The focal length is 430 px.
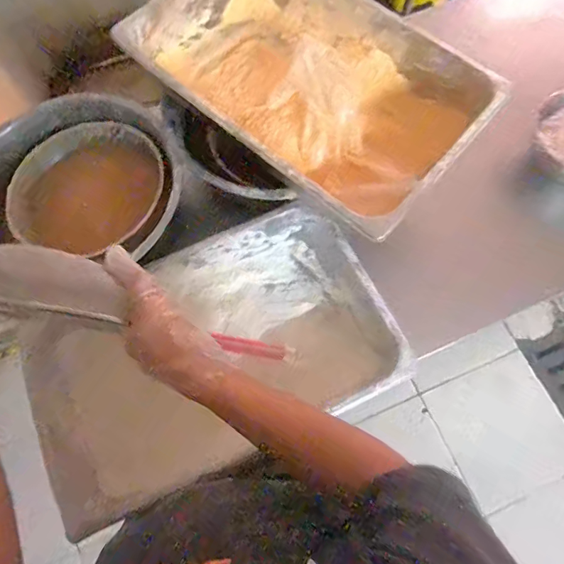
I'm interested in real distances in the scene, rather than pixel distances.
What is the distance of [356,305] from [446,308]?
0.504 m

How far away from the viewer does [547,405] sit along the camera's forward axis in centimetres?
148.5

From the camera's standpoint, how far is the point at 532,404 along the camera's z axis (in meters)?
1.508

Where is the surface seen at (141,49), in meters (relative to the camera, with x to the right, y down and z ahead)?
(-0.233, -0.386, 0.691)

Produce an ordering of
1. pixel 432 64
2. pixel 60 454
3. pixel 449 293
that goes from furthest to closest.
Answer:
1. pixel 449 293
2. pixel 432 64
3. pixel 60 454

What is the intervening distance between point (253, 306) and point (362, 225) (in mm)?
268

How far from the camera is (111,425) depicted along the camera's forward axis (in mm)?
656

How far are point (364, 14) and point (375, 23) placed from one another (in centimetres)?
2.8

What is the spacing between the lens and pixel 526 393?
152.2 cm

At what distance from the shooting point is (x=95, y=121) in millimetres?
788

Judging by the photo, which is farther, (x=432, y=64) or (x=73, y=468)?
(x=432, y=64)

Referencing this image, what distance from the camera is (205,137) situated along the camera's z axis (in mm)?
680

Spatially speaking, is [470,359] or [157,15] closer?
[157,15]

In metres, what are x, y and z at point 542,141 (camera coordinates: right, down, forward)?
(0.456, -0.248, 0.759)

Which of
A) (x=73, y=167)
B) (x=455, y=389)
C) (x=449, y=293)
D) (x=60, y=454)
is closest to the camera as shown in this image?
(x=60, y=454)

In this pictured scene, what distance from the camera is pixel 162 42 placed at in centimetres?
72.0

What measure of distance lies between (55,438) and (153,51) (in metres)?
0.644

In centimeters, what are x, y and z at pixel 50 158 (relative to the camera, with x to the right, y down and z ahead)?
(-43.4, -23.1, 78.0)

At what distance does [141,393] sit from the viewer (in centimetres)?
67.9

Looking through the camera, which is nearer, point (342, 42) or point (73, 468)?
point (73, 468)

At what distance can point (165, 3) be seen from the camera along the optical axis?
0.688 m

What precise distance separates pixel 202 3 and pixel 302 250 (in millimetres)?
472

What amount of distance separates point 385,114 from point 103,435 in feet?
2.304
